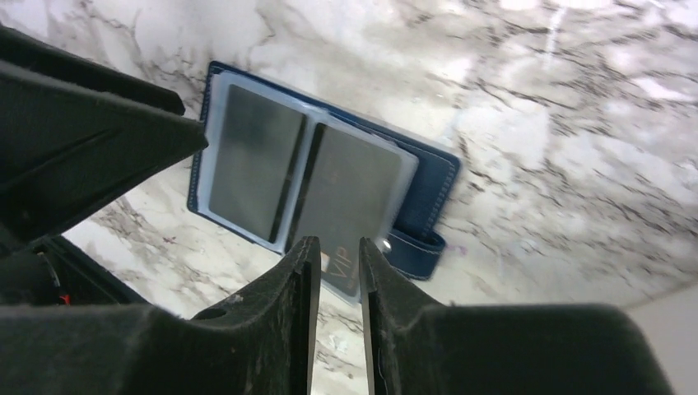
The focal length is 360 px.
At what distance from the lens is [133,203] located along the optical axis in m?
0.283

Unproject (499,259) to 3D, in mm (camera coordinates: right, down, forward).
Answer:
(77, 31, 184)

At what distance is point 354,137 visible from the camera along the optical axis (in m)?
0.189

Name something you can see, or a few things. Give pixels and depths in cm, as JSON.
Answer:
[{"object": "VIP card", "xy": [339, 267], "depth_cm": 21.3}]

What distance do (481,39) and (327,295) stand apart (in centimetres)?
17.1

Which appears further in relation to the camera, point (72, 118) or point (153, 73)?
point (153, 73)

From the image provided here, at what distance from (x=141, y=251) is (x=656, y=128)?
1.129 ft

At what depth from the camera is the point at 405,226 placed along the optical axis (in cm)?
19.7

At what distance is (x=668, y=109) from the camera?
14.2 cm

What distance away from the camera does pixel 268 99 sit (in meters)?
0.197

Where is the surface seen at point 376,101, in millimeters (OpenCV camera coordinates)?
(13, -51, 186)

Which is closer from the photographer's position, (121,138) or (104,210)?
(121,138)

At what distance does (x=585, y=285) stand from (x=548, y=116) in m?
0.084

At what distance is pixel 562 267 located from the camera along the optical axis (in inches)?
6.83

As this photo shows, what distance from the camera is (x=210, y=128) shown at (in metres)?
0.218

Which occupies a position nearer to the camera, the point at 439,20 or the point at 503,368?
the point at 503,368

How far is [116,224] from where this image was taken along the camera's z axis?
29.8cm

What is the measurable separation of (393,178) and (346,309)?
97 mm
